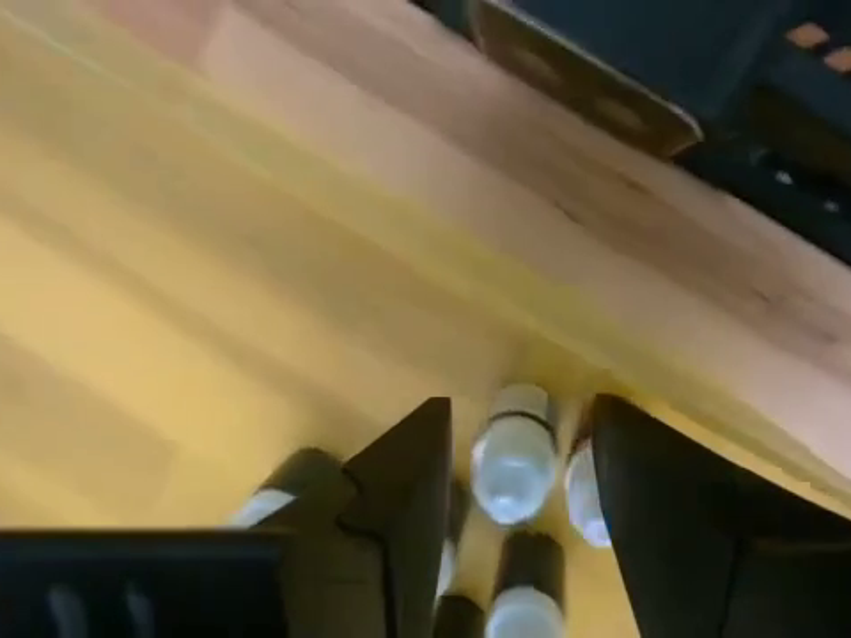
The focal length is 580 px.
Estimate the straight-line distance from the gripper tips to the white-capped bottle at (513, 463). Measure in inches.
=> 0.4 inches
